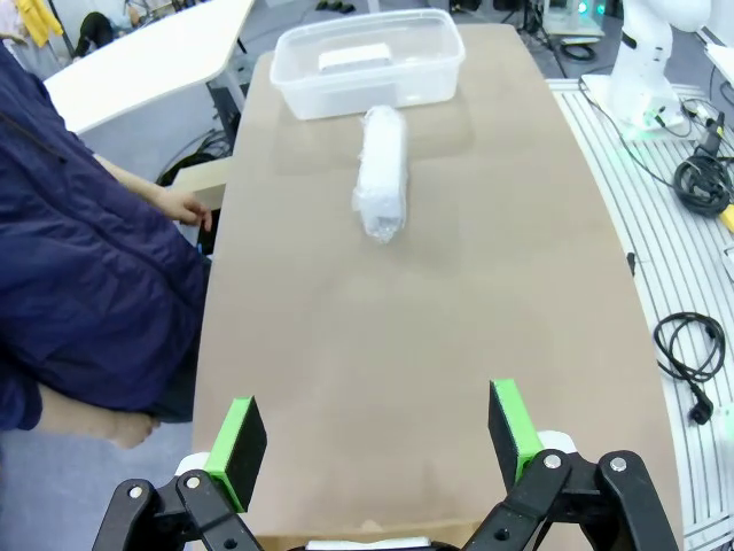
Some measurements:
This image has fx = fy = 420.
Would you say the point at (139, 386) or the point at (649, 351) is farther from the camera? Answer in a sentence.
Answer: Of the point at (139, 386) and the point at (649, 351), the one with the larger depth is the point at (139, 386).
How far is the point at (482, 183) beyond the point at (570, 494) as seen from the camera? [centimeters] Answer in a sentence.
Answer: With the point at (570, 494) set to zero depth, the point at (482, 183) sits at 51 cm.
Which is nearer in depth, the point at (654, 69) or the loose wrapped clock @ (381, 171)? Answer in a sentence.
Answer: The nearer to the camera, of the point at (654, 69) and the loose wrapped clock @ (381, 171), is the loose wrapped clock @ (381, 171).
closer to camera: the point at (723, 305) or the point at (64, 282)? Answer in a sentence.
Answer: Comparing the point at (723, 305) and the point at (64, 282), the smaller distance from the camera belongs to the point at (64, 282).
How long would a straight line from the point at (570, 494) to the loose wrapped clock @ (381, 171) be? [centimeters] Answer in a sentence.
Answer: The estimated distance from the loose wrapped clock @ (381, 171) to the point at (570, 494) is 49 cm.
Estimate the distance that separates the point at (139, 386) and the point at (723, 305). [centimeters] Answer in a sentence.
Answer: Measured in 3D, the distance from the point at (139, 386) to the point at (723, 305) is 106 cm.
